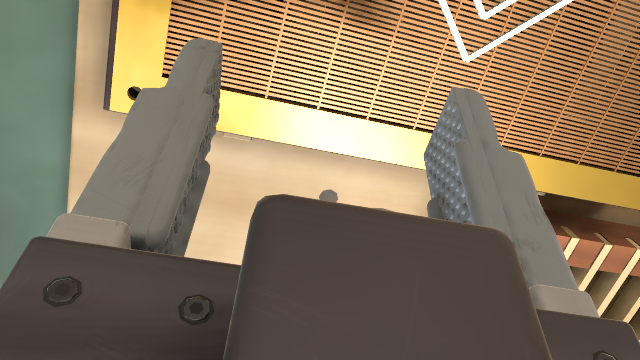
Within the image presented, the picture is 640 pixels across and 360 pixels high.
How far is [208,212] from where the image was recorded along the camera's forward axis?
26.3 centimetres

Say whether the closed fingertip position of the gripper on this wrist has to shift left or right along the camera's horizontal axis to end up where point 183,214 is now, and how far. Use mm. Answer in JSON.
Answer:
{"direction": "left", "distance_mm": 37}

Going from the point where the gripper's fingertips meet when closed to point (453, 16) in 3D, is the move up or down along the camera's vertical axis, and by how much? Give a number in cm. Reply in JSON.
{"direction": "up", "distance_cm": 4.3}

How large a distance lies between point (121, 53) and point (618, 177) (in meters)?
0.245

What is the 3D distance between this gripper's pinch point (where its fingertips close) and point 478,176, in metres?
0.056

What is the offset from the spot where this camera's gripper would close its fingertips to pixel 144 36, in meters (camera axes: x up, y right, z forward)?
(0.030, -0.070, 0.033)

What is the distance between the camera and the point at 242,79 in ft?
0.670

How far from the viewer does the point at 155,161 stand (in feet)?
0.332

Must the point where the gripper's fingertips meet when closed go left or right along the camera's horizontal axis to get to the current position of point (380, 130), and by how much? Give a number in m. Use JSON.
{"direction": "right", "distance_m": 0.024}

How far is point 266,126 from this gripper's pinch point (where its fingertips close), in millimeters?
64

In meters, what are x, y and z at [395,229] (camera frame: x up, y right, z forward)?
(-0.006, 0.008, 0.056)

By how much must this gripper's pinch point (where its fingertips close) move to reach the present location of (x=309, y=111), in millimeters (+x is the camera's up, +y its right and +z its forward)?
(5, -8, 58)

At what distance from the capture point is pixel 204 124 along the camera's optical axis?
11.7cm

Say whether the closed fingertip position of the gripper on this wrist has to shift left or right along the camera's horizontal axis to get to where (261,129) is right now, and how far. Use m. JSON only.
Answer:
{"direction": "left", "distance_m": 0.029}

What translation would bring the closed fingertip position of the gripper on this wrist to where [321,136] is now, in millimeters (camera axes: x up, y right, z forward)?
(-5, -3, 64)

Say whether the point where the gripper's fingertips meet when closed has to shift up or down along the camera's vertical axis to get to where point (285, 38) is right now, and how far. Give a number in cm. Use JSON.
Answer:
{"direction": "up", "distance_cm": 3.3}

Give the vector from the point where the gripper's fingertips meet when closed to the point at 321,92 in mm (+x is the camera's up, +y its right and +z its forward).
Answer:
(13, -3, 56)

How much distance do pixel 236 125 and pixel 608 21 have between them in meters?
0.168

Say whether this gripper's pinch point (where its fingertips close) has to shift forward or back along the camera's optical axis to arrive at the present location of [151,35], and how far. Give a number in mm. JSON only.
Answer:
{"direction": "forward", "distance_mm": 33}
